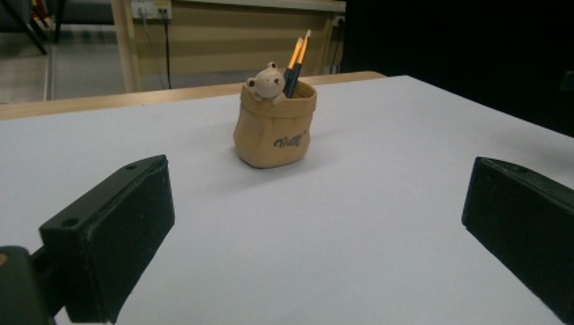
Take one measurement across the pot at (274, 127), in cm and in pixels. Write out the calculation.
True span: about 7.6 cm
Opposite edges: (236, 124), (309, 124)
Apparent span = 309 - 236 = 73 px
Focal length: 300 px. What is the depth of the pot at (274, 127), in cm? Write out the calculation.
Distance = focal length * true span / apparent span = 300 * 7.6 / 73 = 31.2 cm
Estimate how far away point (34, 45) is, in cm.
275.7
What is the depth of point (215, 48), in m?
1.612
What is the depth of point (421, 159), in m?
0.375
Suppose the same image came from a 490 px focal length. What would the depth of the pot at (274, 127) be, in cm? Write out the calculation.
Distance = focal length * true span / apparent span = 490 * 7.6 / 73 = 51.0 cm
